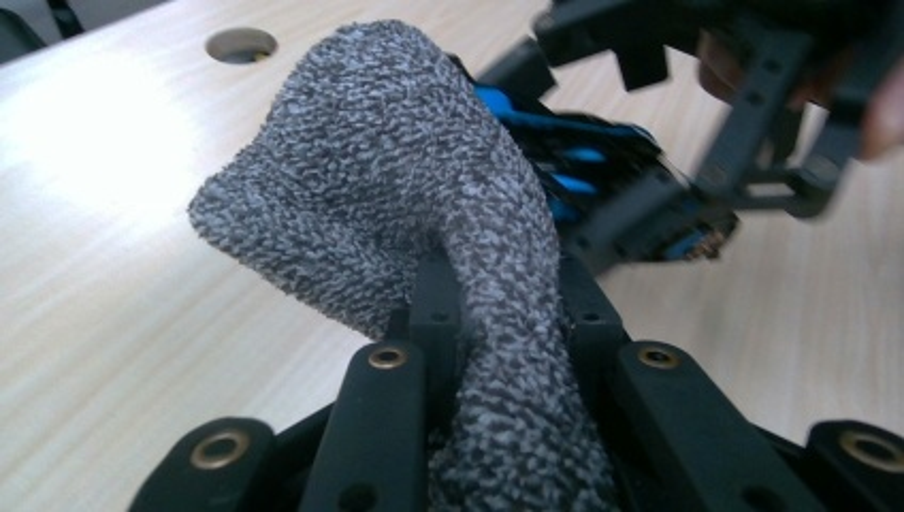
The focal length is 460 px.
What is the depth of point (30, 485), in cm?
16.6
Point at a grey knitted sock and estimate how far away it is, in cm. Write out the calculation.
Position in the image: (406, 214)
Endpoints: (280, 93), (610, 487)
Apparent size = sqrt((610 - 280)^2 + (487 - 93)^2) = 514 px
Physical size: about 9.7 cm
Depth = focal length * physical size / apparent size = 460 * 9.7 / 514 = 8.7 cm
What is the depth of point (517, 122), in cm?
15.0
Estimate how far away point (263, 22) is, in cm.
36.2
